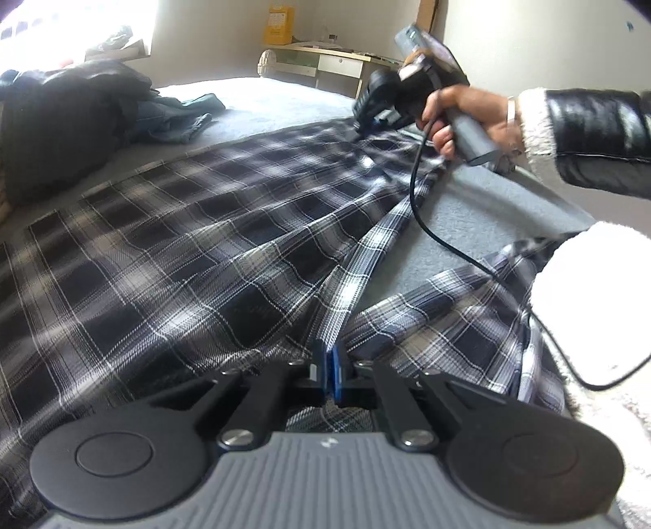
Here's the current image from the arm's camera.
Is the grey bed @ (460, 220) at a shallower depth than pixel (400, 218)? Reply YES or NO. NO.
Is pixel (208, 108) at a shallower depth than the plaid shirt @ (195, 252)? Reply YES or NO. NO.
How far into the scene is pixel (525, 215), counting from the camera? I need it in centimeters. 37.1cm.
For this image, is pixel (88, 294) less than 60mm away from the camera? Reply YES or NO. NO.
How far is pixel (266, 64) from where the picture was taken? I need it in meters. 1.014m.
